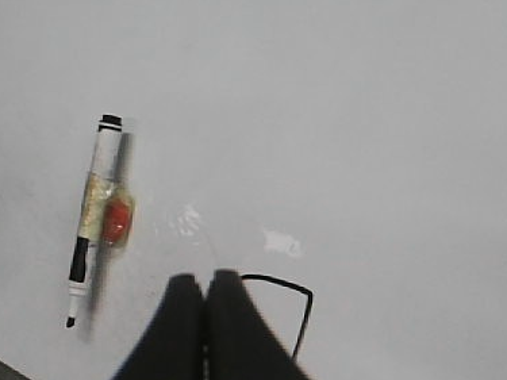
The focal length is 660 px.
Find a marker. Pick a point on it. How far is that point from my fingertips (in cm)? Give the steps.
Where the fingertips would meet: at (208, 322), depth: about 11.7 cm
Marker: at (100, 177), depth: about 42.2 cm
Forward = object depth - fingertip depth = 42.2 - 11.7 = 30.5 cm
Right of the fingertips: about -6.7 cm
Down from the fingertips: about -0.9 cm
Distance = sqrt(forward^2 + right^2 + down^2) = sqrt(30.5^2 + (-6.7)^2 + (-0.9)^2) = 31.2 cm
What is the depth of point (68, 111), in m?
0.48
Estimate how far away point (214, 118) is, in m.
0.40
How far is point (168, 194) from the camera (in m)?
0.41
